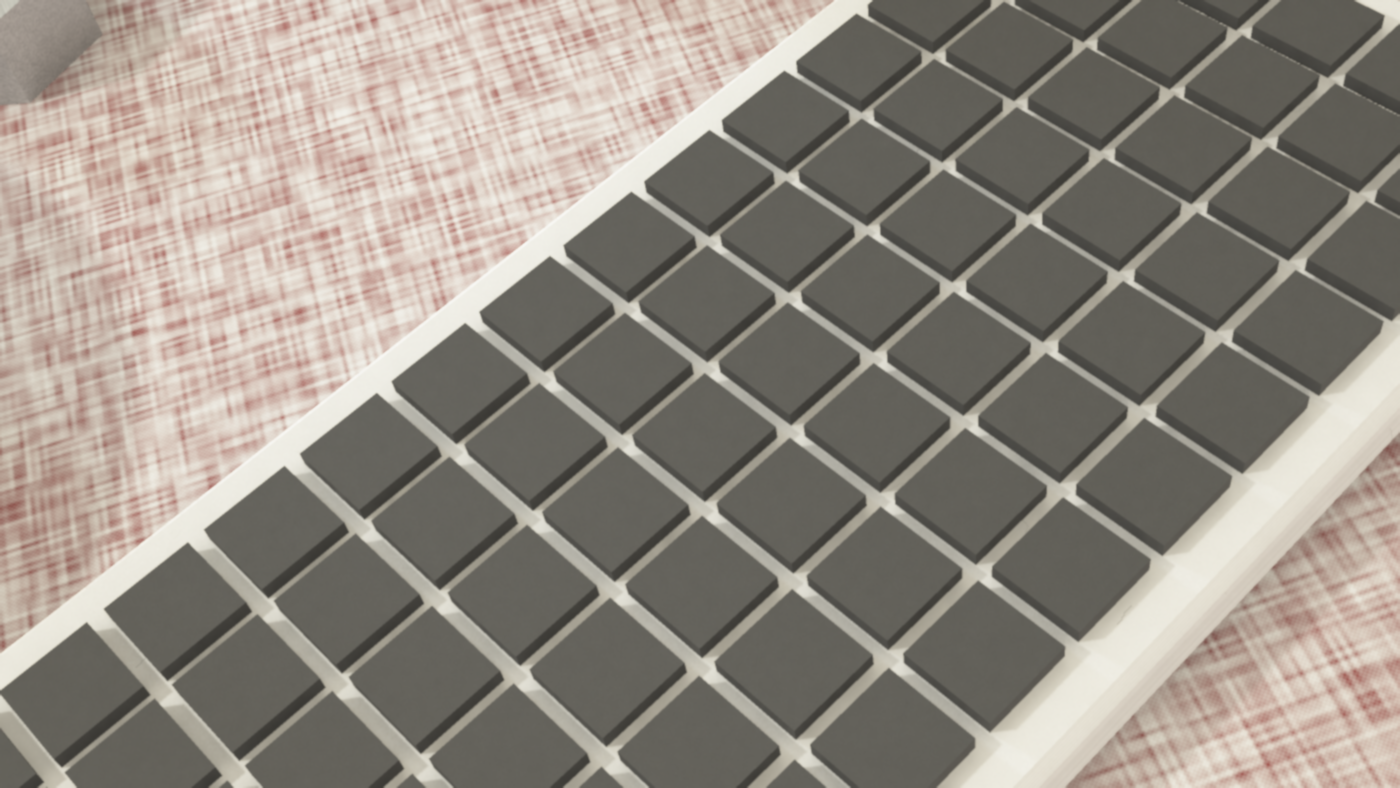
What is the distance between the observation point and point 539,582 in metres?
0.273

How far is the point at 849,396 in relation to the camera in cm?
28.6

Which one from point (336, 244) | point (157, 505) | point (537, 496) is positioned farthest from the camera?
point (336, 244)

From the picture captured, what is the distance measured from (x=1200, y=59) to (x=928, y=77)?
0.157 ft

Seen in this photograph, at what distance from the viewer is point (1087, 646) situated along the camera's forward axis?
0.850 ft

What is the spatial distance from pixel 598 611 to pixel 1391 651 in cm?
11.6

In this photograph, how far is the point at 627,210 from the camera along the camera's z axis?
1.033 ft

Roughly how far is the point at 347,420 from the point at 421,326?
0.023 metres

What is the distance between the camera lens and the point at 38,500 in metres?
0.315

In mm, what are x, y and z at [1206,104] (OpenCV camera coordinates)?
(87, -50, 315)

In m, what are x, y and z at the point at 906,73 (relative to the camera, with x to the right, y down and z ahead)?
(0.037, -0.058, 0.329)

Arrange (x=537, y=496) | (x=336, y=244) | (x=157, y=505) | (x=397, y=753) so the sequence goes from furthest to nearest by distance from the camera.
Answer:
(x=336, y=244) > (x=157, y=505) > (x=537, y=496) > (x=397, y=753)

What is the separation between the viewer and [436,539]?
280mm

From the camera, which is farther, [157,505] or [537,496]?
[157,505]

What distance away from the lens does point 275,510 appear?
28.6 centimetres

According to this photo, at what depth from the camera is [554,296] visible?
1.002 feet

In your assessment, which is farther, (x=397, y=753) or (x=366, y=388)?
(x=366, y=388)

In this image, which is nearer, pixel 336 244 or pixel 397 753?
pixel 397 753

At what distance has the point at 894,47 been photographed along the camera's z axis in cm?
33.0

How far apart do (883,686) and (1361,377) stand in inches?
3.56

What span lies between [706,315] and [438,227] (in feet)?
0.222

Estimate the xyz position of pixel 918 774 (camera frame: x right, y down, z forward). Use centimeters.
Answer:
(3.0, 5.1, 24.8)

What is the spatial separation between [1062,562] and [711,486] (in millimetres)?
54
